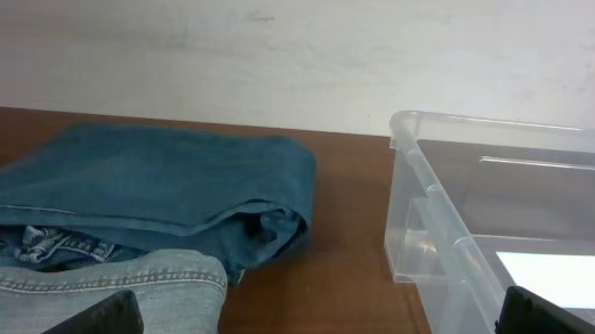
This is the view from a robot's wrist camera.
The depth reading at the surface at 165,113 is 63.2 centimetres.
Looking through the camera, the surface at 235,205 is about 30.6 centimetres away.
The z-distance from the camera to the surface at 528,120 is 63.0 centimetres.
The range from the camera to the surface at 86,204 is 31.2 centimetres.
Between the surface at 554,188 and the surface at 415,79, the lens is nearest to the surface at 554,188.
